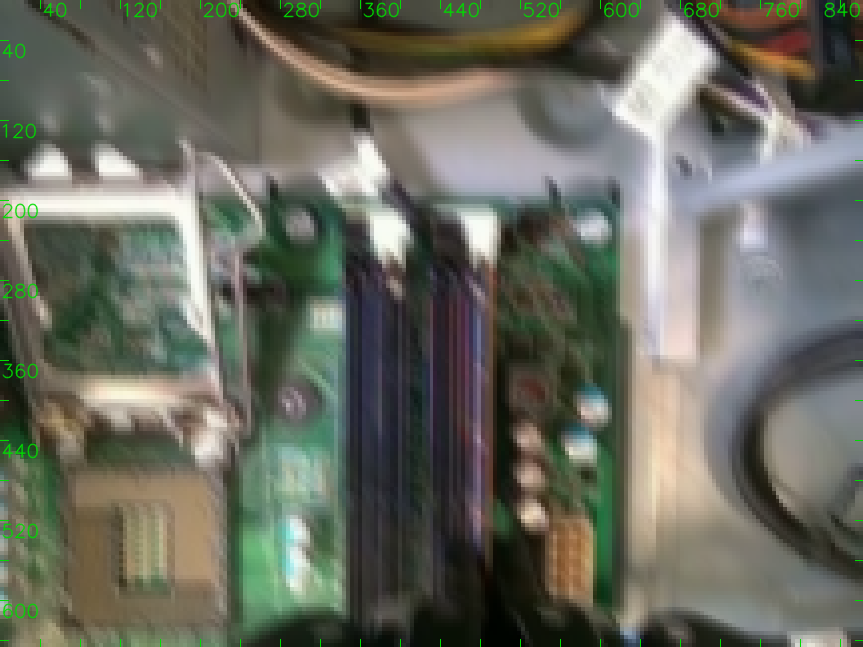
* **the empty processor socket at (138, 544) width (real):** 38 millimetres
